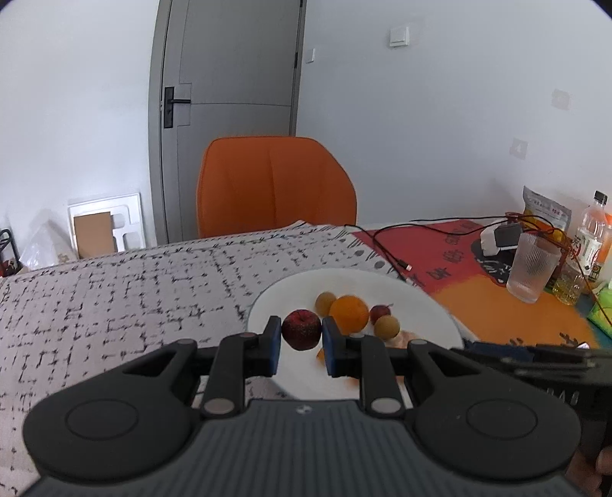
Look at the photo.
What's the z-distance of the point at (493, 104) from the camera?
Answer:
approx. 60 cm
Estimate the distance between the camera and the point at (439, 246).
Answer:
approx. 55 cm
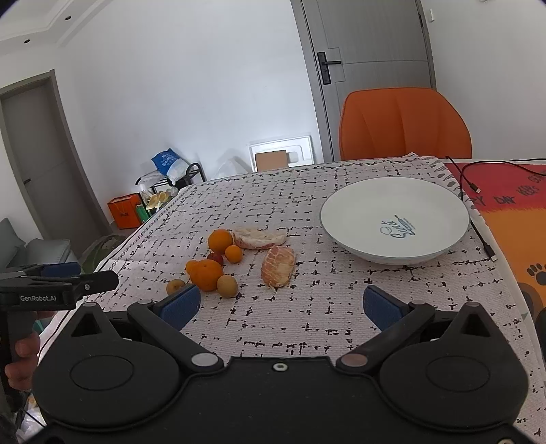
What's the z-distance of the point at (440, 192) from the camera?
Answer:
approx. 33 cm
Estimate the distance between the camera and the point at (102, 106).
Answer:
approx. 181 cm
